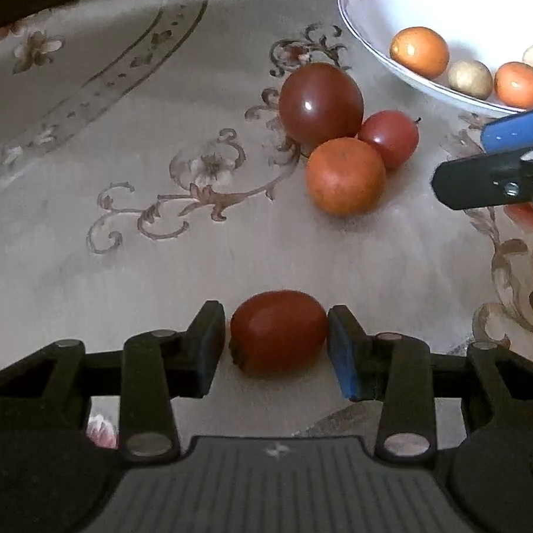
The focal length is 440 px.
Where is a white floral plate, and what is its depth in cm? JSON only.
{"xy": [490, 17], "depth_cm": 26.5}
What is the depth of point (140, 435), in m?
0.06
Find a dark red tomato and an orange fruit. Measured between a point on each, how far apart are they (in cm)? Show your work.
Dark red tomato: at (280, 328), depth ≈ 13.4 cm
Orange fruit: at (346, 174), depth ≈ 17.2 cm
Gap across the image ≈ 5.8 cm
Depth gap = 17.2 − 13.4 = 3.8 cm
Distance = √(gap across the image² + depth gap²) = √(5.8² + 3.8²) = 6.9 cm
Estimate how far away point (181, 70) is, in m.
0.24
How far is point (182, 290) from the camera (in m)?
0.17
